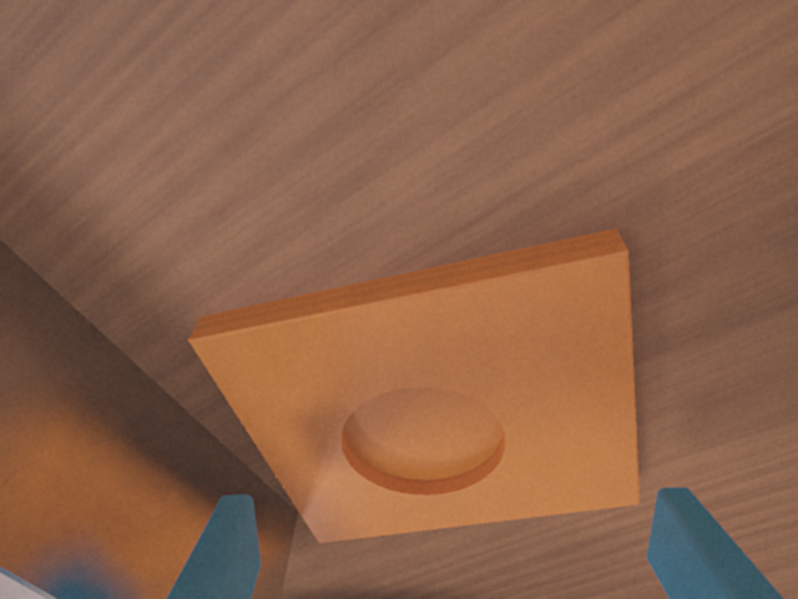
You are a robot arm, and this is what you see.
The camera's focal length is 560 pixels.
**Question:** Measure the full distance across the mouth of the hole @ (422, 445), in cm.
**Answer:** 3.6

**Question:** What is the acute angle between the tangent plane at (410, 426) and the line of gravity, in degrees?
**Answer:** 90

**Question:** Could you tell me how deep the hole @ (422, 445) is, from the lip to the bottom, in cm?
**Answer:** 0.4

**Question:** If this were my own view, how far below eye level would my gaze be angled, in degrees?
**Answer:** 54

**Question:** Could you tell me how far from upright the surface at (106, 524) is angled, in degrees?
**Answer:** 0

